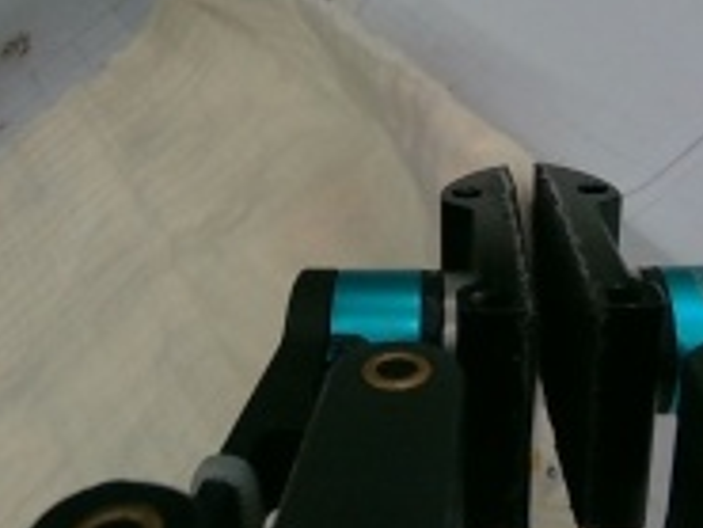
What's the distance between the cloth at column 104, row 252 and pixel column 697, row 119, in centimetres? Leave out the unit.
19.6

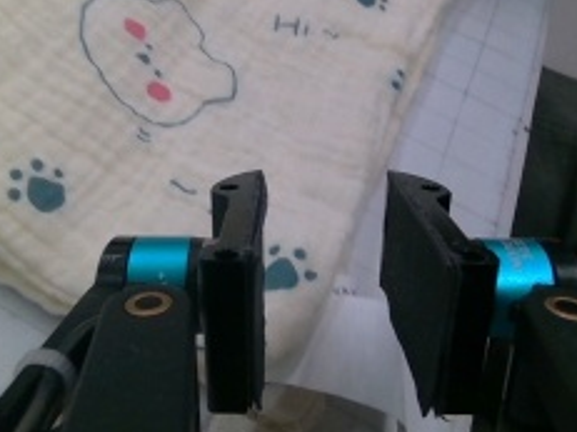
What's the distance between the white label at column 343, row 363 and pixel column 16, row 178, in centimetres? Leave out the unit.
9.9

